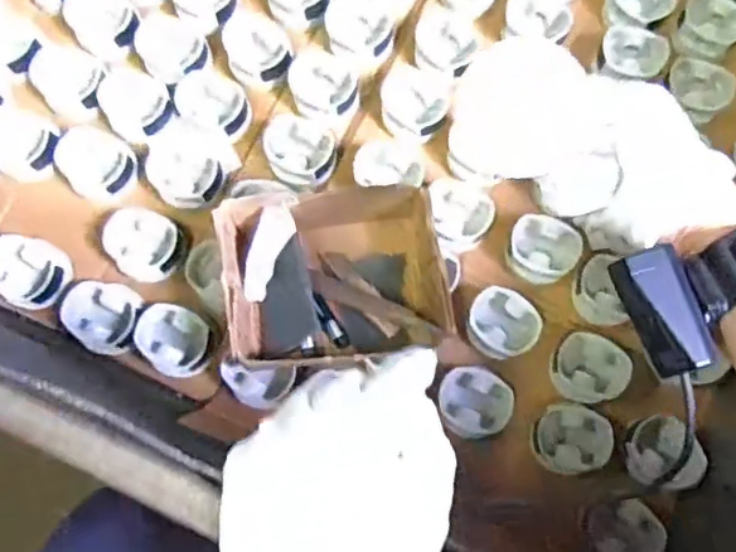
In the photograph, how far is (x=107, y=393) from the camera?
937 mm

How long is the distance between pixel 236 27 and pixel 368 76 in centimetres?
16.6

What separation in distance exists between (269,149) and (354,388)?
1.791ft

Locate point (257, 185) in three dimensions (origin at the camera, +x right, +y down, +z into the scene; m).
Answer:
(-0.119, -0.098, 0.814)

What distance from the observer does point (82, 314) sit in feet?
2.645

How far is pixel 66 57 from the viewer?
0.880 m

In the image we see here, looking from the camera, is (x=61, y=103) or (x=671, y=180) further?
(x=61, y=103)

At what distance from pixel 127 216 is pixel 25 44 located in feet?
0.825

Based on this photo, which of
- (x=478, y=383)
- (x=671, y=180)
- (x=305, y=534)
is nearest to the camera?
(x=305, y=534)

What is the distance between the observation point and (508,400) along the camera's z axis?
0.775m

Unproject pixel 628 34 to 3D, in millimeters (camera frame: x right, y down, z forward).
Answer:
(305, -283, 862)

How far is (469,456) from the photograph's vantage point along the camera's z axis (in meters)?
0.774

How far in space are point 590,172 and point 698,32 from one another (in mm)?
541

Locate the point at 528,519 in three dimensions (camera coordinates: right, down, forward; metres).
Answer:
(0.165, 0.251, 0.761)

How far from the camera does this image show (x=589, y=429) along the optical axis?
0.766 metres

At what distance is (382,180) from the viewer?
0.835 metres

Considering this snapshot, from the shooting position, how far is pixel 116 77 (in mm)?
872

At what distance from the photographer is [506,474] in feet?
2.536

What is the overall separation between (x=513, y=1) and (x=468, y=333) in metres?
0.400

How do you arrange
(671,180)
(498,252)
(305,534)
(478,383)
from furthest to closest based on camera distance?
(498,252) → (478,383) → (671,180) → (305,534)

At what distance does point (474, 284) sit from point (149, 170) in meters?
0.384

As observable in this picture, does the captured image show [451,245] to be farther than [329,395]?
Yes

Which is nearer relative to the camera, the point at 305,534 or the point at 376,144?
the point at 305,534
